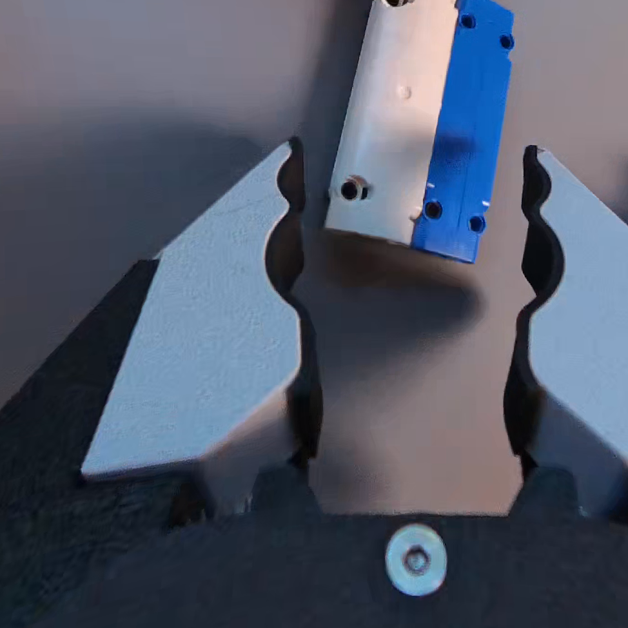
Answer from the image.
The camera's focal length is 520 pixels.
Question: What's the distance between the surface at 563,47 and the surface at 376,340 in m? Just the number.
Answer: 0.123

Question: how much deeper in the frame is the surface at 276,60 than the surface at 62,550
[m] Just the number.
Answer: 0.095

Question: I want to know how far the surface at 133,269 is from the camera. [m] Just the number.
Answer: 0.099

Question: How far off is the surface at 147,17 from the surface at 494,347 in m? Just the number.
Answer: 0.153

